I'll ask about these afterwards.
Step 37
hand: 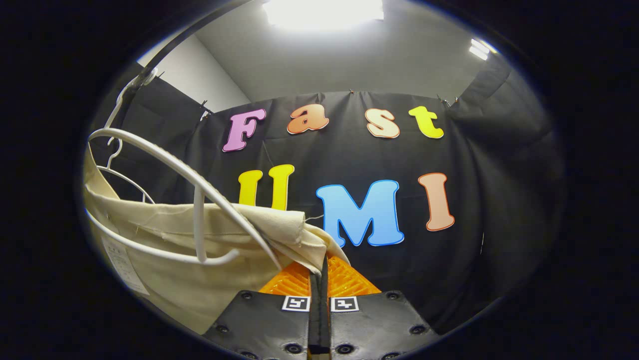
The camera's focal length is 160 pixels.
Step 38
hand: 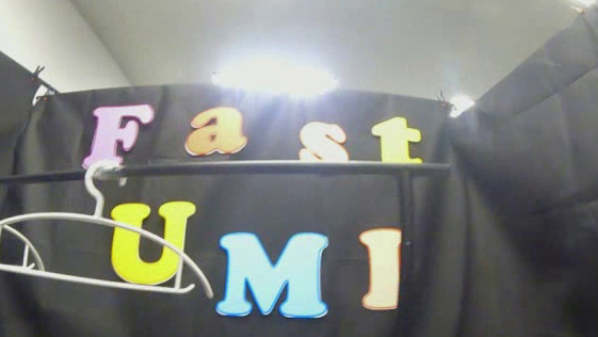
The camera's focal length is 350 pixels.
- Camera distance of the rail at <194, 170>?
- 0.390 m
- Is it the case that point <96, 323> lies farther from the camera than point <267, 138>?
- No
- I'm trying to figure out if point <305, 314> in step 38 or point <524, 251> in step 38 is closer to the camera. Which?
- Point <524, 251> in step 38
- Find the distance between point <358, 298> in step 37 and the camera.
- 0.062 m
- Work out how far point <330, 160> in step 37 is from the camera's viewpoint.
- 0.721 m
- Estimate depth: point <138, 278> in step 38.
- 0.981 m
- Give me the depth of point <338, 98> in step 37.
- 0.869 m
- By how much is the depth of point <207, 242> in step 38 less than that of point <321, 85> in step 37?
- 0.964 m
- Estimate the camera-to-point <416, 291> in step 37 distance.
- 0.475 m
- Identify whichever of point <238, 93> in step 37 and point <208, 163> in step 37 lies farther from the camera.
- Point <238, 93> in step 37
